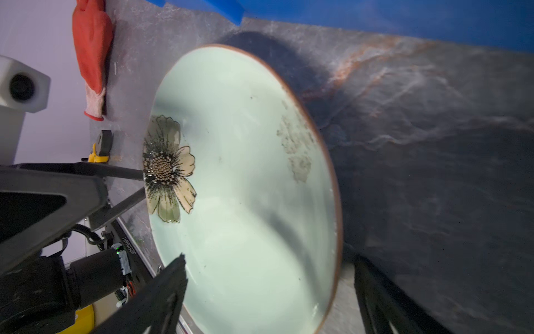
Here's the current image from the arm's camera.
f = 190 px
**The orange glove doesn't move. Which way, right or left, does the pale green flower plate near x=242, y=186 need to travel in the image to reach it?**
Left

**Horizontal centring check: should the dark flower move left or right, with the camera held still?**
Right

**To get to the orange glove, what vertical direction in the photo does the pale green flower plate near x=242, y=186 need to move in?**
Up

